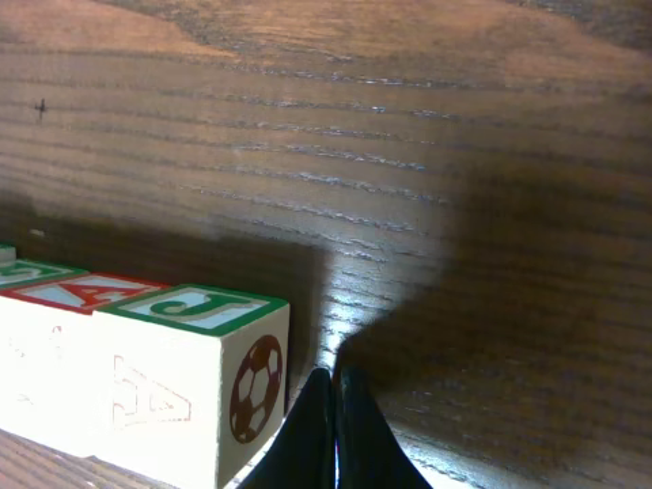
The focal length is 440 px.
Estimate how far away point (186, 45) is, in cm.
10.5
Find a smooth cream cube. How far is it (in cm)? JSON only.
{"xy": [49, 357], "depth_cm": 8.7}
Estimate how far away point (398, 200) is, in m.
0.09
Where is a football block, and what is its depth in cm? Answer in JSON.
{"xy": [197, 337], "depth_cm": 7.6}
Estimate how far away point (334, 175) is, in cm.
9.5
